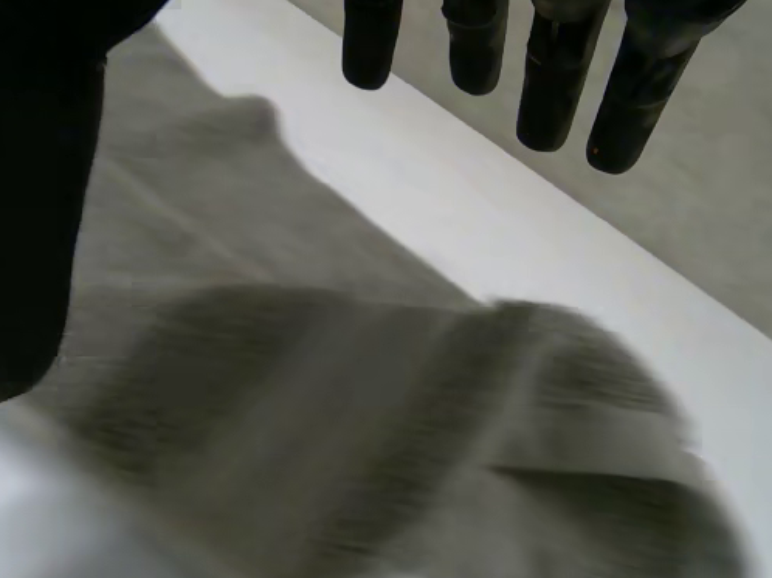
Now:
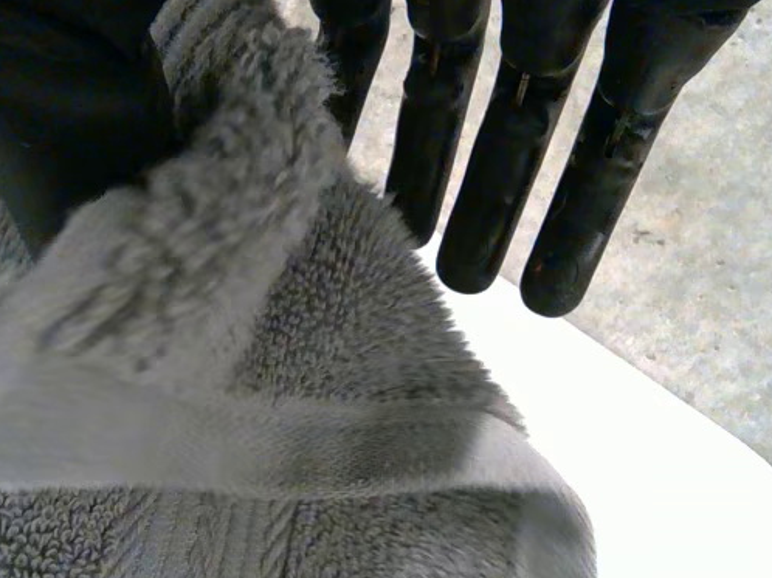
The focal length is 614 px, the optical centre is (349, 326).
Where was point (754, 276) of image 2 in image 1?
out of view
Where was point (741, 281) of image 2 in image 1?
out of view
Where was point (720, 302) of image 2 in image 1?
out of view
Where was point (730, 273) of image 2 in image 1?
out of view
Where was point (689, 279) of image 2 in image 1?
out of view
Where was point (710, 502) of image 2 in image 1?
out of view
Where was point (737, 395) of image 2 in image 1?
out of view
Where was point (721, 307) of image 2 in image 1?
out of view
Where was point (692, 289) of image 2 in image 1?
out of view
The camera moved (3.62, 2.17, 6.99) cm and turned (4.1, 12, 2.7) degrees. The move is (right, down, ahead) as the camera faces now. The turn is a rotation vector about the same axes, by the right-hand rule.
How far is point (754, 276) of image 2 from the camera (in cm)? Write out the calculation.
Same point in image 1: out of view, so can't triangulate
Depth ≈ 54.8 cm
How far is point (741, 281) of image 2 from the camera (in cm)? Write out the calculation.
Same point in image 1: out of view, so can't triangulate
Depth ≈ 55.2 cm
